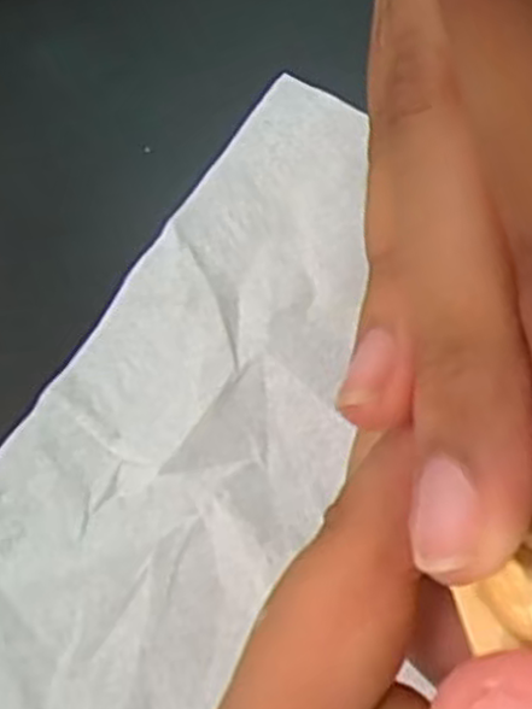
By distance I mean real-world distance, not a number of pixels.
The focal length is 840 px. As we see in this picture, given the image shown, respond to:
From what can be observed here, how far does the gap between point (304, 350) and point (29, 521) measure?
0.193 feet

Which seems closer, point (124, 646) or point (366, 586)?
point (366, 586)

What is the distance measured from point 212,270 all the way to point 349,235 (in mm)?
29

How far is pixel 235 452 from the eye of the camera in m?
0.16

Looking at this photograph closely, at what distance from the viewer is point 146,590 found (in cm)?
15.8

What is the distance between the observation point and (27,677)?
0.16m

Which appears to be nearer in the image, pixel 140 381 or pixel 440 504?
pixel 440 504

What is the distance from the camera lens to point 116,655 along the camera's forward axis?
0.513 ft

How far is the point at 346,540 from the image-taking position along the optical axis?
0.10 metres

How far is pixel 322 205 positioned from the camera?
176mm

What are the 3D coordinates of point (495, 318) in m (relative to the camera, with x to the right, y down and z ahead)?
(0.023, -0.004, 0.082)

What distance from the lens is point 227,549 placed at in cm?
15.9

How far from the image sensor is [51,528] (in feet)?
0.53

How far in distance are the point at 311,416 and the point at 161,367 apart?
0.03 meters

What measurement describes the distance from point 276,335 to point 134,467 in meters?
0.04

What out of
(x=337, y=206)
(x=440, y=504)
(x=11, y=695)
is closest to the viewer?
(x=440, y=504)

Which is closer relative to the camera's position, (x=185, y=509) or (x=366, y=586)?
(x=366, y=586)

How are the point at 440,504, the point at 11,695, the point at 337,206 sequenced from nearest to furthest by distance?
the point at 440,504, the point at 11,695, the point at 337,206

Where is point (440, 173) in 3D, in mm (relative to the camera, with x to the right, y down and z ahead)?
(18, -18, 83)

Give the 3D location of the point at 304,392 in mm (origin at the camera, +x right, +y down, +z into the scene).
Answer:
(8, 7, 165)

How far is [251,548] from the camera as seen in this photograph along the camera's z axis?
0.512 ft

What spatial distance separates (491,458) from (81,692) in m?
0.10

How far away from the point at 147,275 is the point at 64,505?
4.5 centimetres
